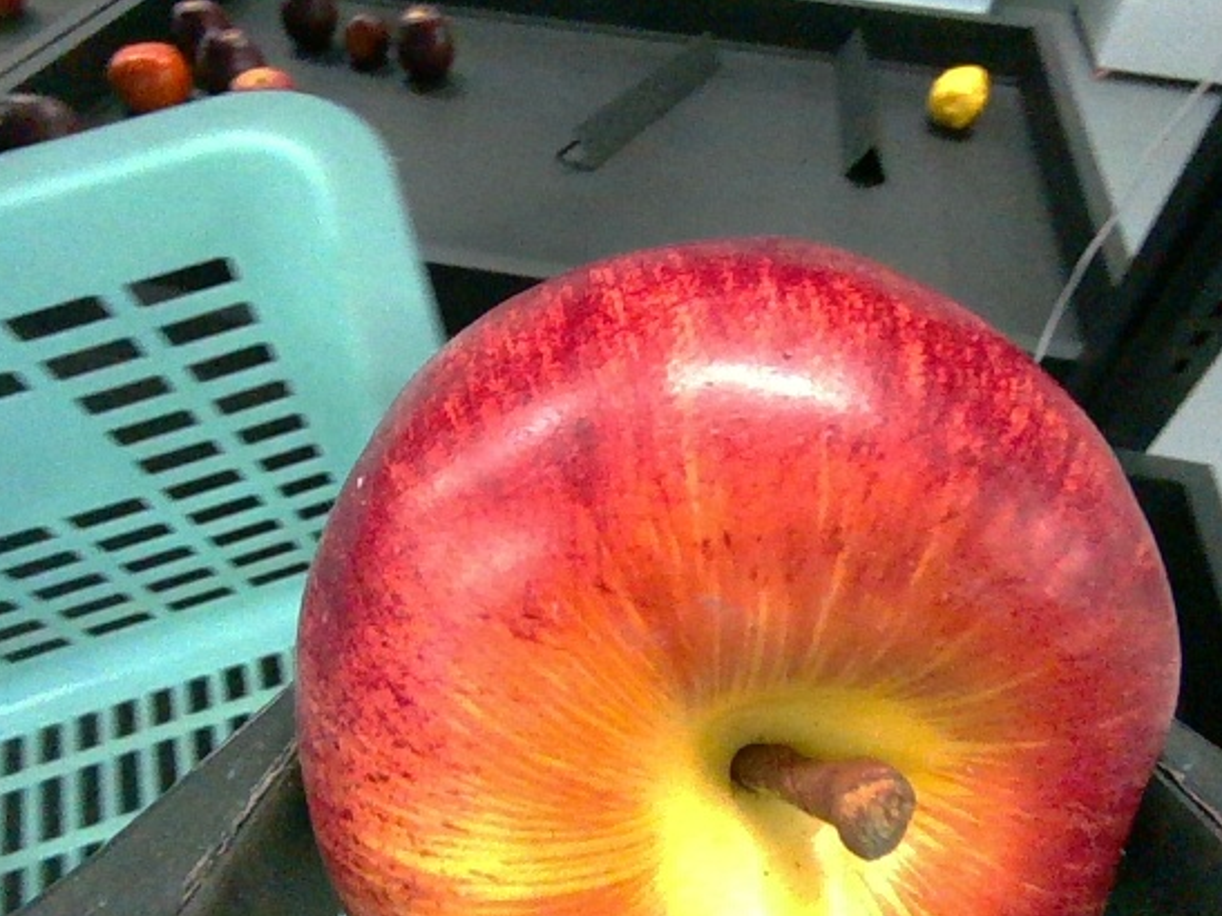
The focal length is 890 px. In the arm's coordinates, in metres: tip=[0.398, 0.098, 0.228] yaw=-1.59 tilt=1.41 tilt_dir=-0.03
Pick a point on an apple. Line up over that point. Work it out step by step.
Apple: at (745, 642)
Going straight down, the gripper lands at: (702, 672)
Offset right in the picture ≈ -0.002 m
Offset up in the picture ≈ -0.022 m (as if seen from straight overhead; perspective puts the point's pixel above the landing spot)
Picture right, in the arm's axes = (cos(yaw), sin(yaw)) = (cos(-1.59), sin(-1.59)) = (-0.019, -1.000)
Picture up, in the arm's axes = (-sin(yaw), cos(yaw)) = (1.000, -0.019)
Move = offset right * picture right + offset up * picture up = -0.002 * (-0.019, -1.000) + (-0.022) * (1.000, -0.019) = (-0.022, 0.002) m
New position = tip + move = (0.398, 0.098) + (-0.022, 0.002) = (0.376, 0.100) m
Length of the move = sqrt((-0.022)^2 + 0.002^2) = 0.022 m
Lined up before the move (within 0.02 m)? 0.022 >= 0.02, so no
